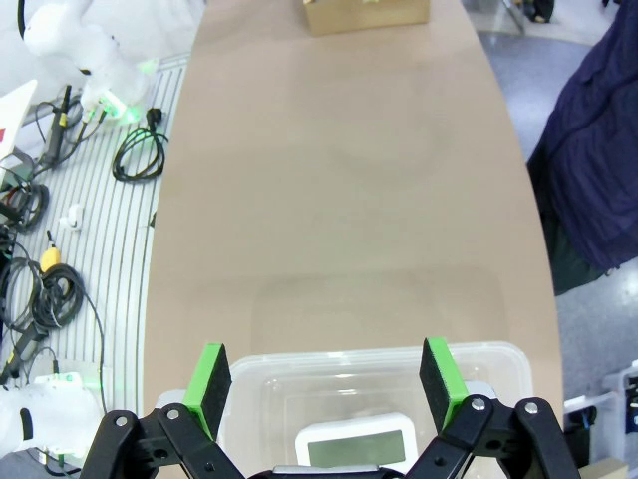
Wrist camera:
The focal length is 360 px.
Need depth of the point at (40, 297) from the camera. Use m. Roughly is fine. Tell me briefly.
=> Estimated at 0.66 metres.
Which is nearer to the camera, would you say: the point at (610, 389) or the point at (500, 251)? Answer in a sentence.
=> The point at (500, 251) is in front.
What depth would a depth sensor at the camera report for the point at (594, 193), in m? Roughly is fine. Tell me briefly.
=> Roughly 0.48 metres from the viewpoint.
Please tell me whether the point at (409, 435) or the point at (352, 317) is farther from the camera. Answer in a sentence.
=> That's the point at (352, 317).
How far does the camera sit from the point at (166, 104), in m? Roughly is fine. Answer in a sentence.
=> The camera is 0.82 metres from the point at (166, 104).
